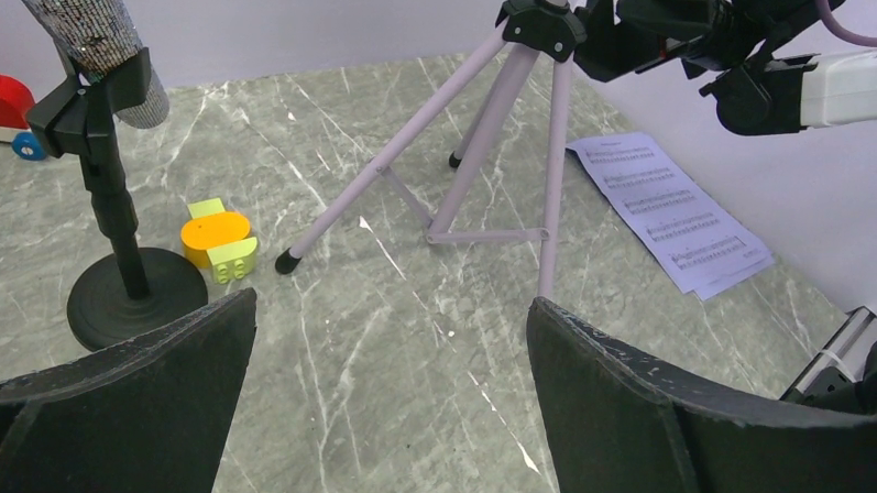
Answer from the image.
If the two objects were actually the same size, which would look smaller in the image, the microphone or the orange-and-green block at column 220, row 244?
the orange-and-green block

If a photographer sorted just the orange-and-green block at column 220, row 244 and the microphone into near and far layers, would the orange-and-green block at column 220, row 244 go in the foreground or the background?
the background

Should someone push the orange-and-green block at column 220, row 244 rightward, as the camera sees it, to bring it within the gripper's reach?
yes

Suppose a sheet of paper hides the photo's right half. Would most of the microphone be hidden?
no

